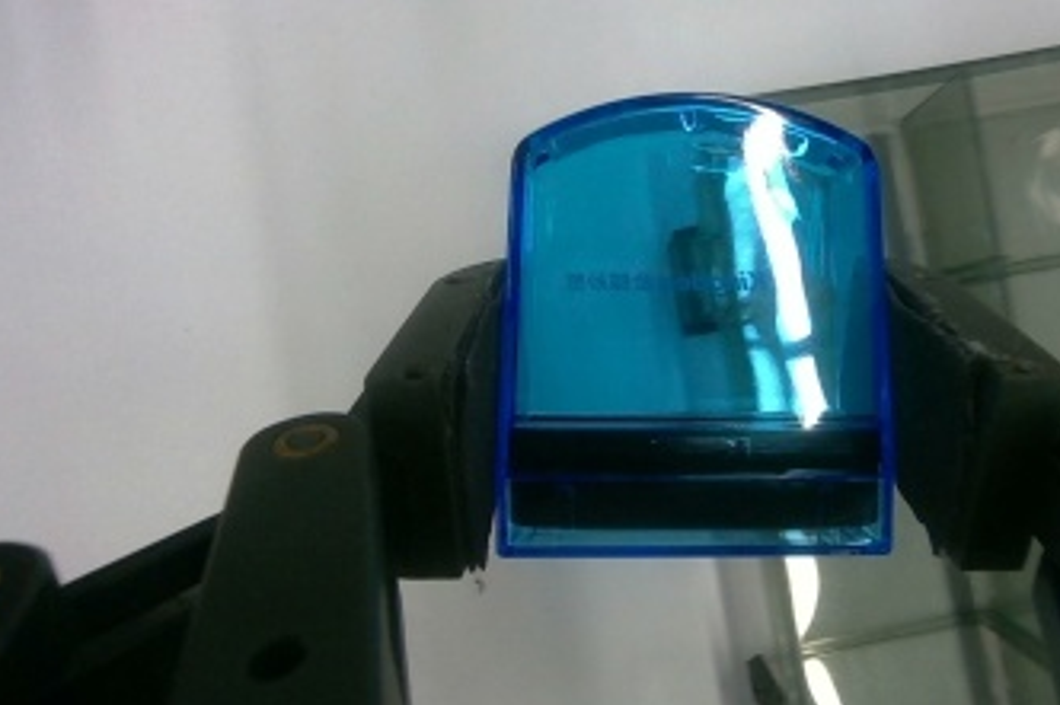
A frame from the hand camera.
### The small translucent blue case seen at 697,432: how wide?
roughly 4.9 cm

